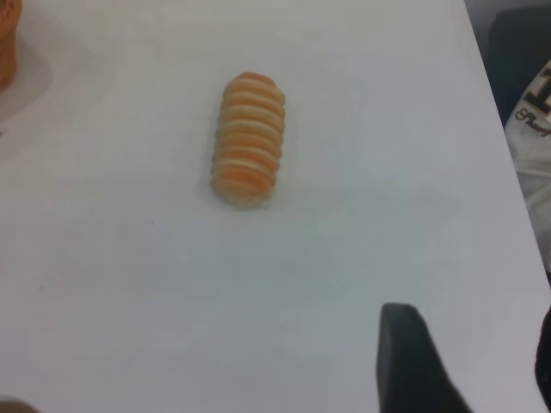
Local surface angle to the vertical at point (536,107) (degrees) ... 21
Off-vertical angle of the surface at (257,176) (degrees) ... 65
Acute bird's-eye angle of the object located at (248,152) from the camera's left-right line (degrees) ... 85
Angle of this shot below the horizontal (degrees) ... 58
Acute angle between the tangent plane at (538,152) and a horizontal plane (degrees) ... 60
